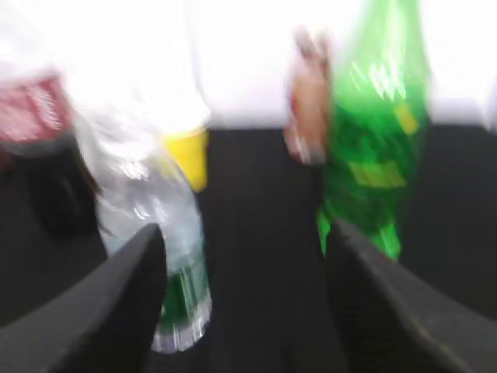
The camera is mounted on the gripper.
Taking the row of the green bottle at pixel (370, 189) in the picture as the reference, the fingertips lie below it.
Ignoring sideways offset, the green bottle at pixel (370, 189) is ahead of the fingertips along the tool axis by 10.9 cm.
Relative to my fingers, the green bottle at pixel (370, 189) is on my right.
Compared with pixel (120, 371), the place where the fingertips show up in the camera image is higher.
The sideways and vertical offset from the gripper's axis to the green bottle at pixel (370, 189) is 7.8 cm to the right and 3.5 cm down.
